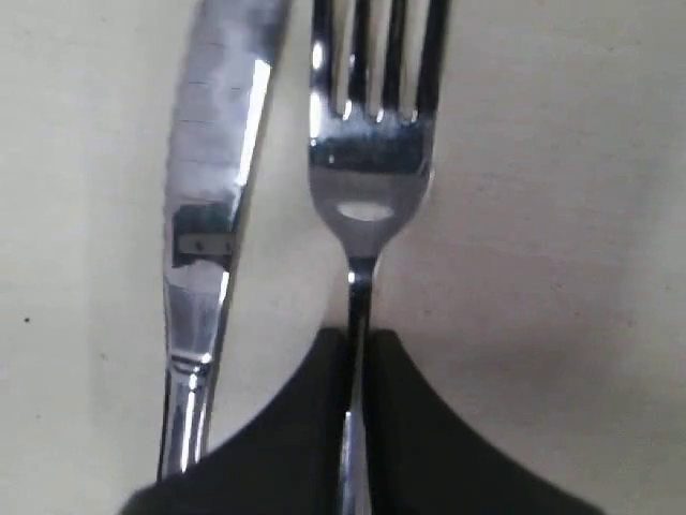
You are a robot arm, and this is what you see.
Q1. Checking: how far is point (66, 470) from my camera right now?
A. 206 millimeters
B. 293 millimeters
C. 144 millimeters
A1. C

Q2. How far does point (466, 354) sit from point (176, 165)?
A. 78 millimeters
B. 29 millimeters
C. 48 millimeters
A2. A

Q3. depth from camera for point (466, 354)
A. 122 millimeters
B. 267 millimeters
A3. A

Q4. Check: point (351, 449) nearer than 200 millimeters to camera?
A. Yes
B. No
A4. A

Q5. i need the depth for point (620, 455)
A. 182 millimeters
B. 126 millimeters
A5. B

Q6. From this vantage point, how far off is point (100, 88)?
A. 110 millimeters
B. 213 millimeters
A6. A

